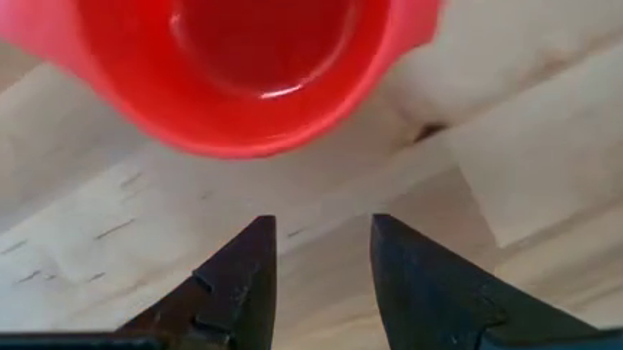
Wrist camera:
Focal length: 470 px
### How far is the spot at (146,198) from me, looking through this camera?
6.7 in

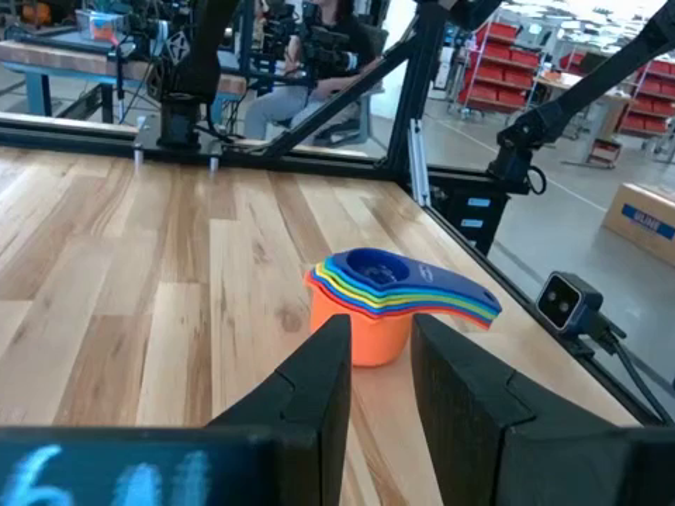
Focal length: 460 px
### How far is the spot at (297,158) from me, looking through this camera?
30.4 in

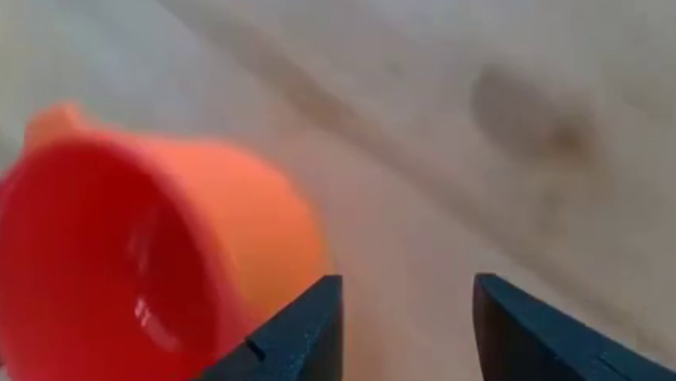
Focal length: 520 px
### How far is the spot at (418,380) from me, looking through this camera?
5.9 in

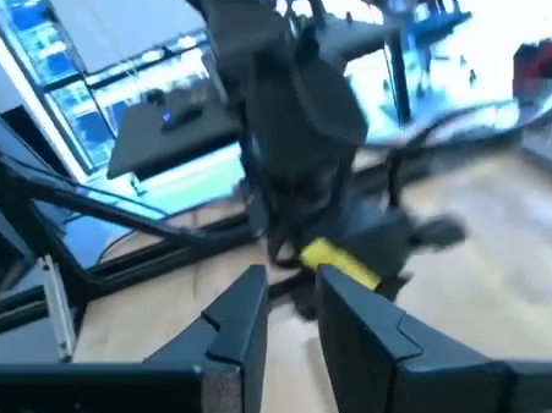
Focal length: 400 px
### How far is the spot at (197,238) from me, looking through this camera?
24.8 in

